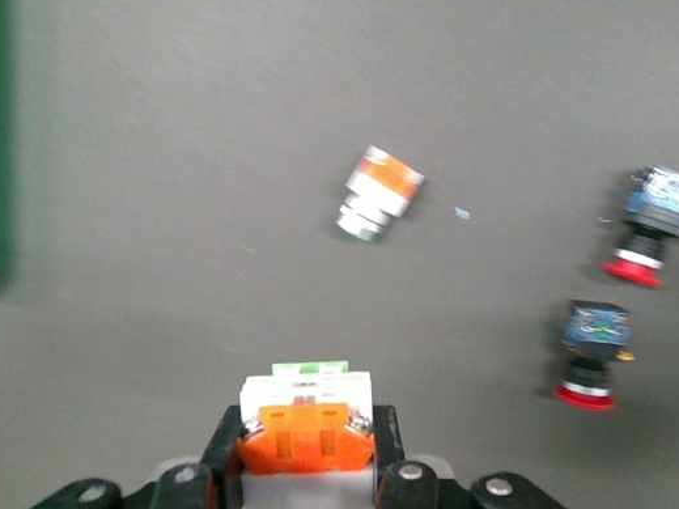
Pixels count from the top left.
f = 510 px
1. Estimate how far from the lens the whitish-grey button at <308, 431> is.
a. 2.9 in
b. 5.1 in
b
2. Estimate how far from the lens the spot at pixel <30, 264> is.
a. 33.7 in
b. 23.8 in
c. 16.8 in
c
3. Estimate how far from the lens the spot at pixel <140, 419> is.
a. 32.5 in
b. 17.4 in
b
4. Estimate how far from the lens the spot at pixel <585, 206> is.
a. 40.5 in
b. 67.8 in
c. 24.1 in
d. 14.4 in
d
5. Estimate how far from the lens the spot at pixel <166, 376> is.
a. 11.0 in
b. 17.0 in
b
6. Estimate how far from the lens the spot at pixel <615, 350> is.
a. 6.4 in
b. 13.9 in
b
